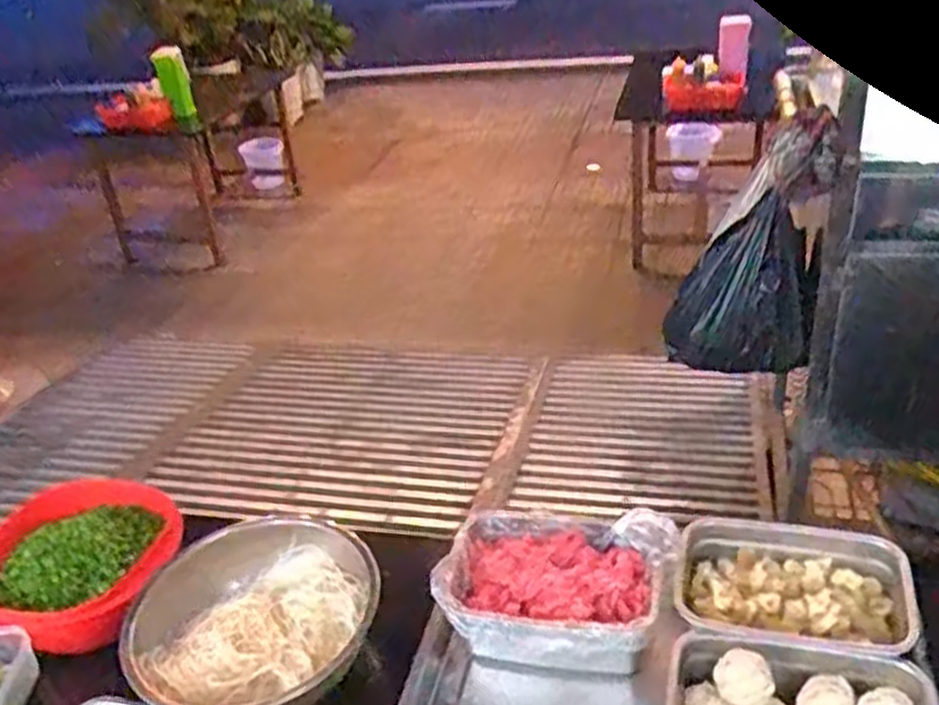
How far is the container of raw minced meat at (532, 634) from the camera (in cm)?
87.6
